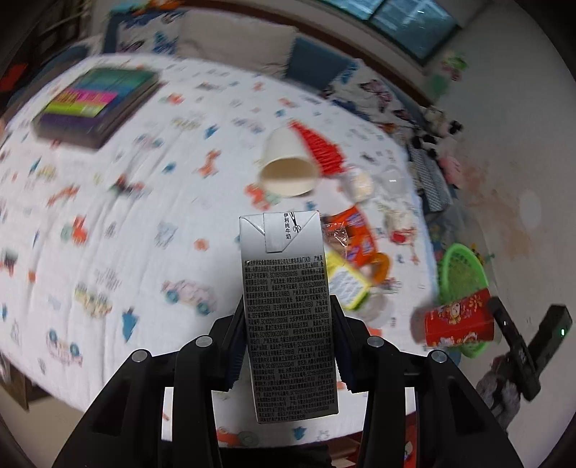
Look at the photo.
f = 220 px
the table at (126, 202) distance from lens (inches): 8
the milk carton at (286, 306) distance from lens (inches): 4
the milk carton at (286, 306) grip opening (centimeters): 4
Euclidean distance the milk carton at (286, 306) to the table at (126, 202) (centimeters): 22
